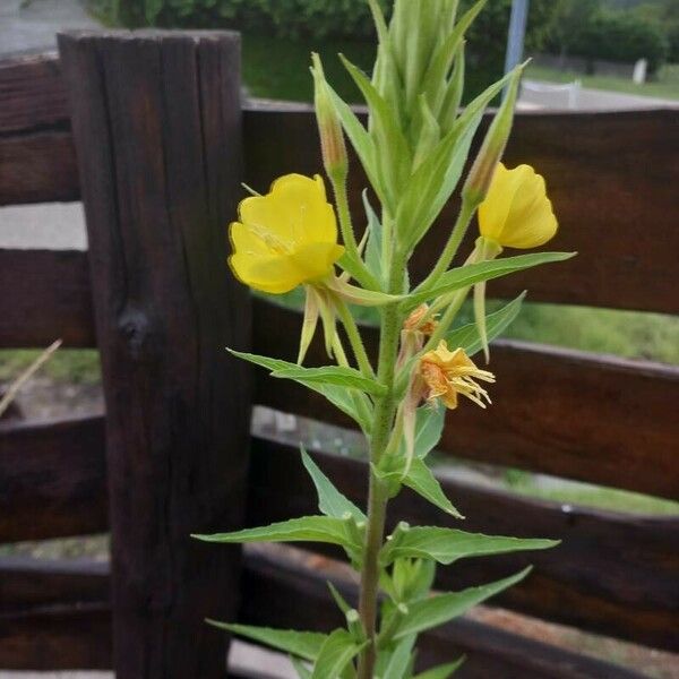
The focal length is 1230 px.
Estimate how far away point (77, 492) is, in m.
1.031
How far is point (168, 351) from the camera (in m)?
0.905
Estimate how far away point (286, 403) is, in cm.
100.4
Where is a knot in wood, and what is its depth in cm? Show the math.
Location: (136, 333)
Endpoints: (129, 308), (143, 359)
Apparent size = √((143 − 129)² + (359 − 308)²) = 53 px
True size ≈ 3.8 cm
Depth = focal length × true size ÷ apparent size = 1230 × 3.8 ÷ 53 = 88.2 cm
